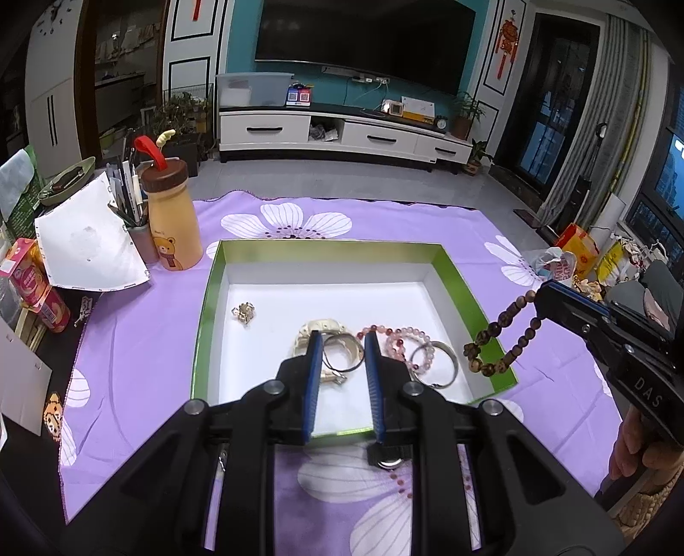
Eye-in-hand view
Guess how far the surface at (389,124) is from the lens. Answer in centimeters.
166.6 centimeters.
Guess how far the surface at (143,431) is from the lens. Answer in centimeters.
16.1 centimeters.
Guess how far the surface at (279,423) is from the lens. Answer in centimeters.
6.8 centimeters.
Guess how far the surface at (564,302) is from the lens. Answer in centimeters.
11.1 centimeters.
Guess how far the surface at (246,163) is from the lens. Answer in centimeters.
160.8 centimeters.
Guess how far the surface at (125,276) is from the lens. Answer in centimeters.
24.7 centimeters.
